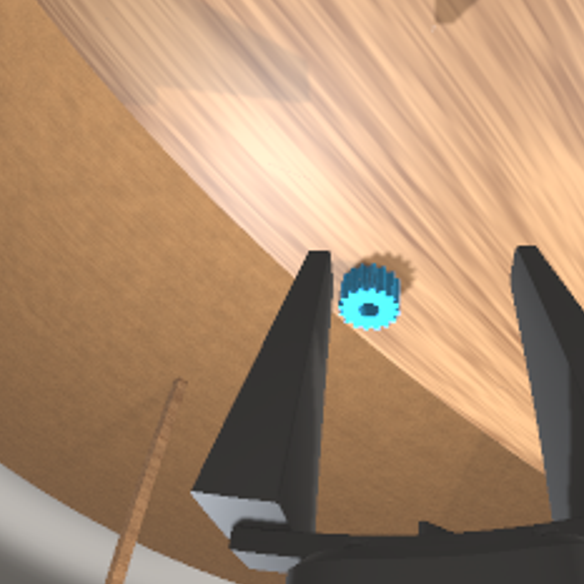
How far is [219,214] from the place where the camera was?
1311 millimetres

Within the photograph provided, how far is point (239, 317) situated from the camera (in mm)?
1585

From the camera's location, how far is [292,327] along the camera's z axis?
0.131m

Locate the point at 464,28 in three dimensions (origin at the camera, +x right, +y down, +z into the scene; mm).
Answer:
(75, -114, 187)

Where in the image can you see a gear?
(369, 289)

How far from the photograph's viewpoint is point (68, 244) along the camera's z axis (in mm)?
1530

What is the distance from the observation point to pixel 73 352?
198.2 centimetres

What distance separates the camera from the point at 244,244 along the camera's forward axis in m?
1.367

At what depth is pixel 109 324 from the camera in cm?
177.6

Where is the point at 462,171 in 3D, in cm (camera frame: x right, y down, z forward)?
(8.7, -6.0, 23.9)

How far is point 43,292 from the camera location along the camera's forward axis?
1.746 meters
